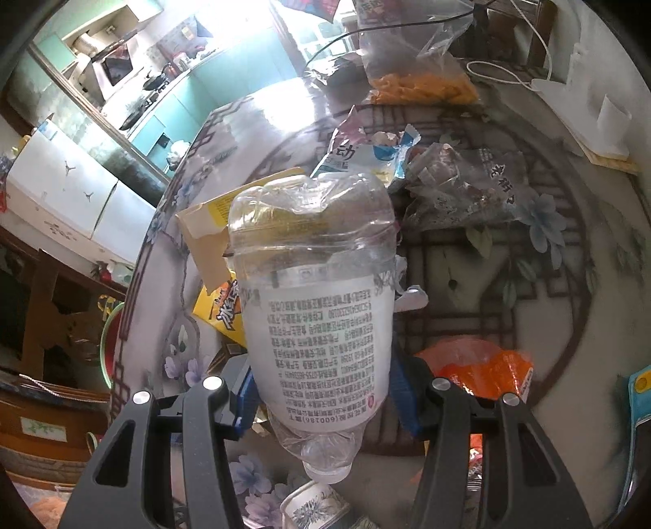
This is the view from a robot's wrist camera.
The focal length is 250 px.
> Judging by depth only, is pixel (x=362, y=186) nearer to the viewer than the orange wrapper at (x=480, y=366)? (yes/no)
yes
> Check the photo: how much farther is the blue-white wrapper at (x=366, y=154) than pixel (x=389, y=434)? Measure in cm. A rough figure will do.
roughly 4 cm
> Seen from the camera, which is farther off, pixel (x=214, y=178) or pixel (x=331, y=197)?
pixel (x=214, y=178)
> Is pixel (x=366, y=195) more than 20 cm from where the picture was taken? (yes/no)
no
